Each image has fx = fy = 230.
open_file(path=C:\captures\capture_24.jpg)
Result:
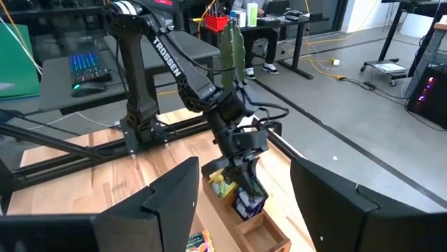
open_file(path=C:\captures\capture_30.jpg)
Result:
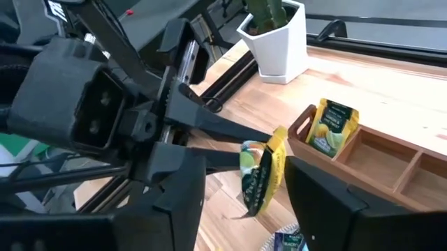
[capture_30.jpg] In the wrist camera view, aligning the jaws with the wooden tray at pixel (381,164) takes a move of 9in right and 4in down.
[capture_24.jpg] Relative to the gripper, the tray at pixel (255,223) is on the right.
